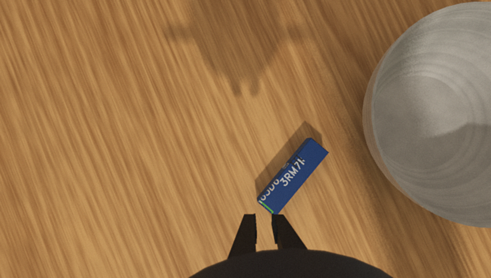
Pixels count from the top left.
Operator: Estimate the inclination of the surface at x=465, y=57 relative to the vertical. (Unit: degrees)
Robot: 35 deg.
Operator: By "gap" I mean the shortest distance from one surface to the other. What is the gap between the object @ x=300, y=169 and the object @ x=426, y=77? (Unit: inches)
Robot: 1.2 inches.
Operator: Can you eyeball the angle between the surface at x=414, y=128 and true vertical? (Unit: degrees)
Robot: 90 deg.
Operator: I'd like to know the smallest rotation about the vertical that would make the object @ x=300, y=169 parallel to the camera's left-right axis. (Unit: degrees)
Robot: 50 deg.
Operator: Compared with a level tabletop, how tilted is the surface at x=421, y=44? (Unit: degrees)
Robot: 57 deg.
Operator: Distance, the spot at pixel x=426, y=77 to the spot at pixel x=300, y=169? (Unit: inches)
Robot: 5.7 inches.
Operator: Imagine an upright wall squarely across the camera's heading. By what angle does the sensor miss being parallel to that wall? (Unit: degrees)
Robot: 88 deg.
